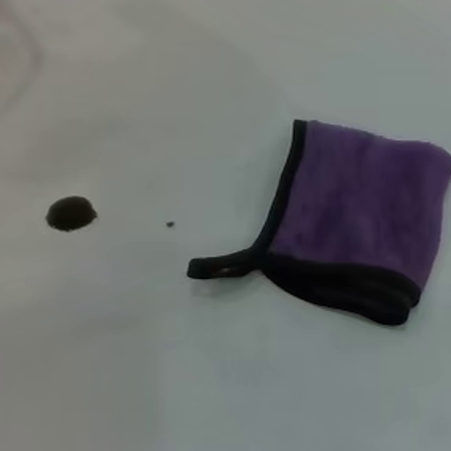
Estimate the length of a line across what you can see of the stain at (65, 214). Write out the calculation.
Physical size ≈ 2.8 cm
Edge pixels: (45, 220), (92, 207)
Size in pixels = √((92 − 45)² + (220 − 207)²) = 49 px
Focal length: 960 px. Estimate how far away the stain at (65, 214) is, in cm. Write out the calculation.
Distance from the camera = focal length × physical size ÷ size in pixels = 960 × 2.8 ÷ 49 = 54.9 cm
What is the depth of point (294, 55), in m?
0.66
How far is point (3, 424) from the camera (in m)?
0.50
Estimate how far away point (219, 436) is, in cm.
50.6
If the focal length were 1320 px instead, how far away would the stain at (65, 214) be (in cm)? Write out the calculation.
Distance from the camera = focal length × physical size ÷ size in pixels = 1320 × 2.8 ÷ 49 = 75.4 cm
